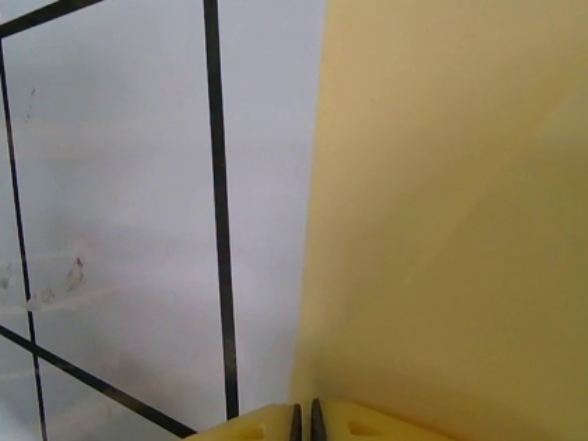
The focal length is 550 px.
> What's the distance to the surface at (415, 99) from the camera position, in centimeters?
Close to 7.5 cm.
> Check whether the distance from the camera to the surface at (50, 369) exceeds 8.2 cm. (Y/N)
Y
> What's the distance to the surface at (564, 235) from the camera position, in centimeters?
It's roughly 6.4 cm from the lens.
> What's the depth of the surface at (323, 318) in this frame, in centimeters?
Depth: 9.2 cm.
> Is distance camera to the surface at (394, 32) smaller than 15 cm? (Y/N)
Y
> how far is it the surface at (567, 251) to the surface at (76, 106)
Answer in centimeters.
Roughly 11.9 cm in a straight line.
